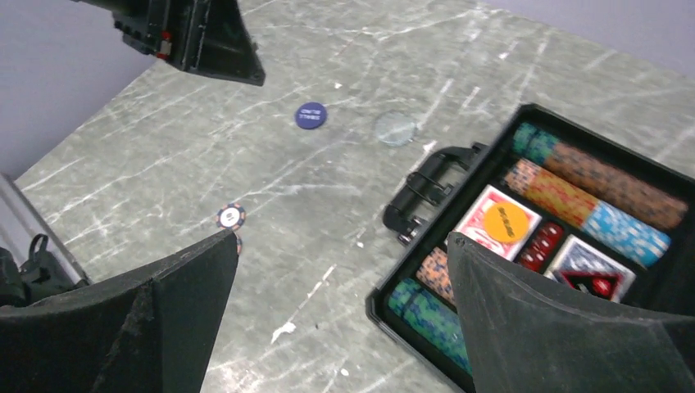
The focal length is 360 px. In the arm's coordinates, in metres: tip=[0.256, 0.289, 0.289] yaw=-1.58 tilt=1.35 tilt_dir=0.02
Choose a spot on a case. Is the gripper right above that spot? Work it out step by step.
Case: pixel (657, 292)
Going straight down, the gripper lands at: (386, 320)
Gap right in the picture ≈ 0.253 m
Gap up in the picture ≈ 0.017 m
Picture right, in the arm's axes = (cos(yaw), sin(yaw)) = (cos(-1.58), sin(-1.58)) = (-0.009, -1.000)
Picture up, in the arm's axes = (-sin(yaw), cos(yaw)) = (1.000, -0.009)
Move = gap right × picture right + gap up × picture up = 0.253 × (-0.009, -1.000) + 0.017 × (1.000, -0.009) = (0.015, -0.253) m
Target = tip + move = (0.256, 0.289) + (0.015, -0.253) = (0.271, 0.036) m
Distance to move = √(0.015² + (-0.253)²) = 0.253 m
Lined up (within 0.02 m)? 0.253 ≥ 0.02, so no
